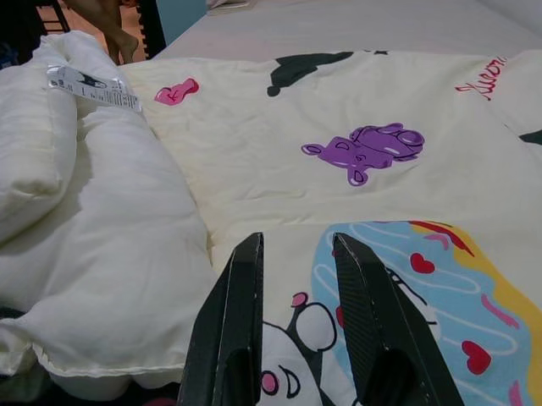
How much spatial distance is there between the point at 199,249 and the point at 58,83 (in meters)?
0.218

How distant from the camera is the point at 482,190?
0.284 m

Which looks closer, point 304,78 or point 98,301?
point 98,301

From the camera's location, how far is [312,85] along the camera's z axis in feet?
1.589

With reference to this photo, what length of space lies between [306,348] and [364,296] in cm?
10.8

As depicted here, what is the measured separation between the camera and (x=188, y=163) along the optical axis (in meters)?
0.359

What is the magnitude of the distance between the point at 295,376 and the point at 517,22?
3.445ft

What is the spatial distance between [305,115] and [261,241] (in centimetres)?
33.7

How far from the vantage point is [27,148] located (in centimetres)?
22.9

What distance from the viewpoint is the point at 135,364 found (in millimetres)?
159

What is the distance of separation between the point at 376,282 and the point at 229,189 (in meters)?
0.247

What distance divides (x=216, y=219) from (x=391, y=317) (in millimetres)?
225

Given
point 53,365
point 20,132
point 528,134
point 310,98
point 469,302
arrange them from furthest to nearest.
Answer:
point 310,98
point 528,134
point 20,132
point 469,302
point 53,365

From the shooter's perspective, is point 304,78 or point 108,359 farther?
point 304,78

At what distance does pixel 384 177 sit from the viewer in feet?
1.014

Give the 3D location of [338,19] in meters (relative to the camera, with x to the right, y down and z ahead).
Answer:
(0.183, -0.504, 0.965)

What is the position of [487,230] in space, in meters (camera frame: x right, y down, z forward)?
(0.149, 0.020, 0.242)

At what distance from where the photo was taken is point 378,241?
0.770 ft

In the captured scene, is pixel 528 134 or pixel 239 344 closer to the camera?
pixel 239 344

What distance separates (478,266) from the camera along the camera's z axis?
0.696 ft

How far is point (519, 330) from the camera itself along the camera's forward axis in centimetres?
17.8

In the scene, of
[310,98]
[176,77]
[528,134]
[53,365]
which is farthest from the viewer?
[176,77]

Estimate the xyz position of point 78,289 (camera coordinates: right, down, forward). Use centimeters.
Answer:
(-9.3, 4.3, 16.8)
